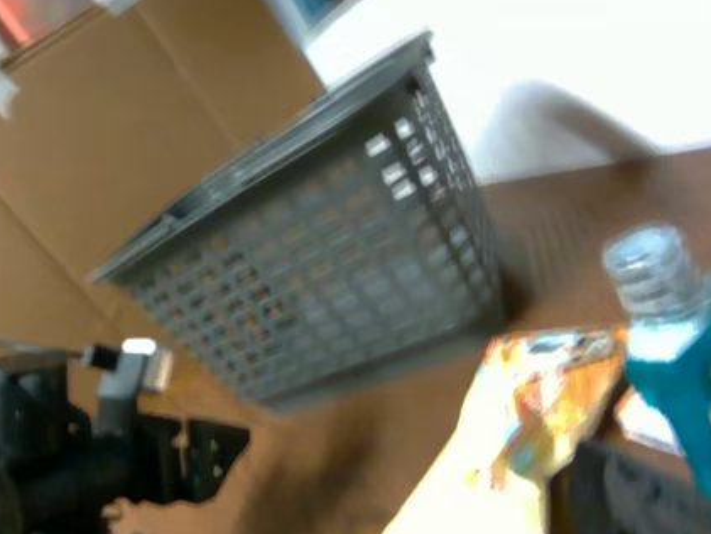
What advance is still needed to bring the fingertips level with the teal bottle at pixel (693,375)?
13.3 cm

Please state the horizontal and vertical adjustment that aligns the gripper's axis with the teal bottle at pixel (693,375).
18.3 cm to the right, 6.0 cm down

